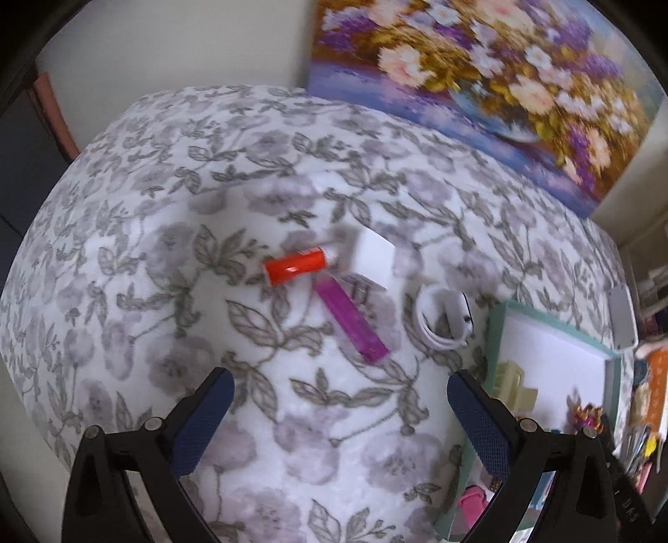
Tell me the distance from the viewpoint to the surface at 298,211.
1) 9.8 inches
2) 15.9 inches
1)
what is distance of the surface at 247,85 to the camera
1) 26.1 inches
2) 13.9 inches
3) 7.4 inches
4) 3.9 inches
2)
The surface at 494,463 — depth?
1) 4.0 inches
2) 2.4 inches
2)
